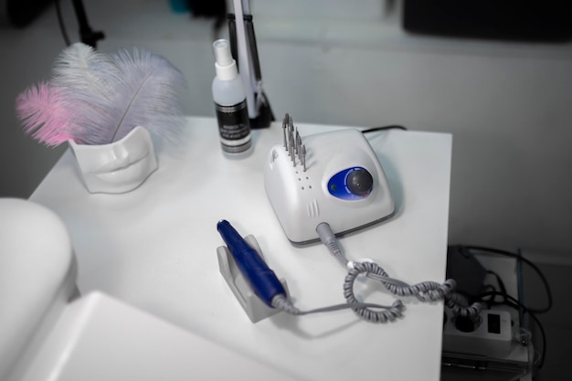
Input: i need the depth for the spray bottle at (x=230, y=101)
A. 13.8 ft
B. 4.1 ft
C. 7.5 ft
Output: B
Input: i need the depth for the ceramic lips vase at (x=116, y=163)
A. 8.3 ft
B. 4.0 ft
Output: B
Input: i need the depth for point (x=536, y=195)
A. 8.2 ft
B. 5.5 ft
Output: B
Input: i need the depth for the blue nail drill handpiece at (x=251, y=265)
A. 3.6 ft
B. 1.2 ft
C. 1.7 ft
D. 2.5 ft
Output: A
